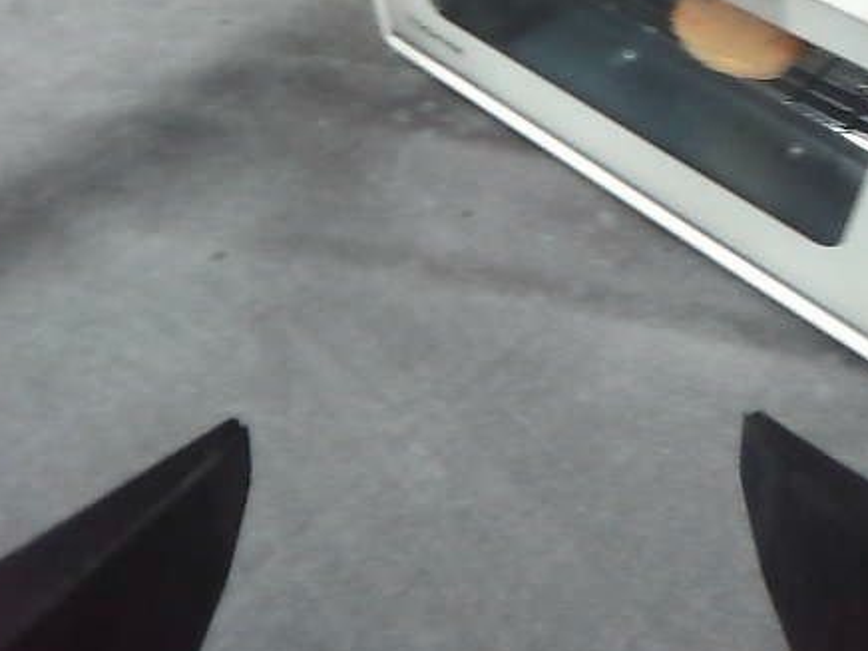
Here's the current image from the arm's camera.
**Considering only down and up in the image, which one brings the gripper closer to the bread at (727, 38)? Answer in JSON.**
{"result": "up"}

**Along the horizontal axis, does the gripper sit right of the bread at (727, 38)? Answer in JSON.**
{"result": false}

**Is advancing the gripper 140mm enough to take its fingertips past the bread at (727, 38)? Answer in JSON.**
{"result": false}

